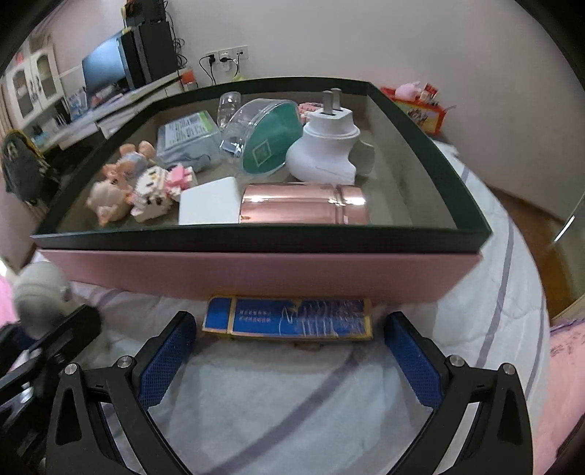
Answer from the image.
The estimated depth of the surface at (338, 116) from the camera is 11.6 cm.
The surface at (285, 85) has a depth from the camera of 20.7 cm.
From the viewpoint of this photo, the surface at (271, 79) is 20.3 cm away.
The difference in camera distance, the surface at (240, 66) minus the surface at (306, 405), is 84.1 cm.
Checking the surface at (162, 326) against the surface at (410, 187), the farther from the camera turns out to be the surface at (410, 187).
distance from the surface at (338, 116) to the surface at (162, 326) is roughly 15.9 cm
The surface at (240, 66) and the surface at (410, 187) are 131.3 cm apart.
